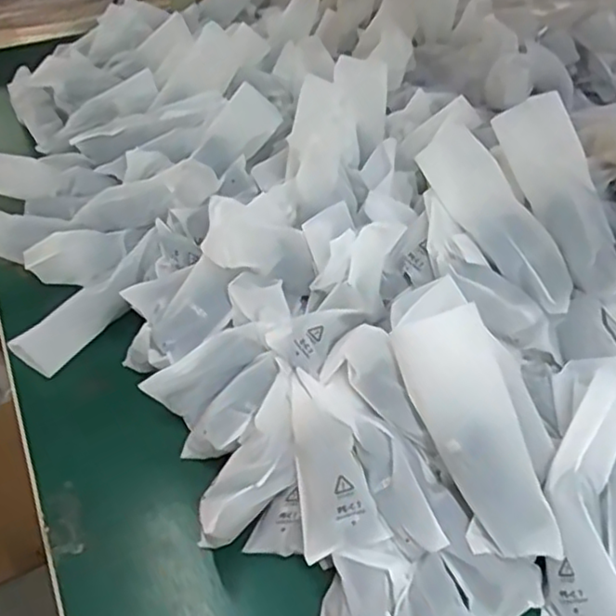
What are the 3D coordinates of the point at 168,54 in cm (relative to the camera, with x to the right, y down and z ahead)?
(-14.7, -26.8, 68.8)

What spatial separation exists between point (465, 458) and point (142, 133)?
438 millimetres

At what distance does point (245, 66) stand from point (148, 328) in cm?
31.6

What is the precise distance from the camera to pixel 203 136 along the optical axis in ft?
2.04

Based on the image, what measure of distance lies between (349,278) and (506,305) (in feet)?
0.38

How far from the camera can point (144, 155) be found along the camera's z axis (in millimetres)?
601

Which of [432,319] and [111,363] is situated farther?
[111,363]

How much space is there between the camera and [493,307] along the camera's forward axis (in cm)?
43.4

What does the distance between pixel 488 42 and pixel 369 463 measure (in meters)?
0.52

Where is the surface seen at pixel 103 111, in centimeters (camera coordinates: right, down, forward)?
(-21.5, -20.6, 68.4)

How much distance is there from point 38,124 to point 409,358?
0.53 metres

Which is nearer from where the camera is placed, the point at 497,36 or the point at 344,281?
the point at 344,281

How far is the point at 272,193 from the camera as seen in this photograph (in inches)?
21.86

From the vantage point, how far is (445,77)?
0.73 m

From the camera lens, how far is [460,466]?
0.39m

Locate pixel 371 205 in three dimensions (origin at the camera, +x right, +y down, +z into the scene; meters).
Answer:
(0.051, -0.083, 0.524)

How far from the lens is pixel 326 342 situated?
46.4cm

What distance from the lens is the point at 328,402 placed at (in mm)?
442

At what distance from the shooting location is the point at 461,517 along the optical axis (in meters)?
0.40

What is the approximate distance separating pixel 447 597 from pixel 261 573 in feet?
0.38

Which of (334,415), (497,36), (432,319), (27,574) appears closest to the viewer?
(432,319)

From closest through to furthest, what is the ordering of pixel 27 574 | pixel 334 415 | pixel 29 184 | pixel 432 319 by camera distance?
pixel 432 319 < pixel 334 415 < pixel 29 184 < pixel 27 574

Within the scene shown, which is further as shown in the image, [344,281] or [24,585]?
[24,585]
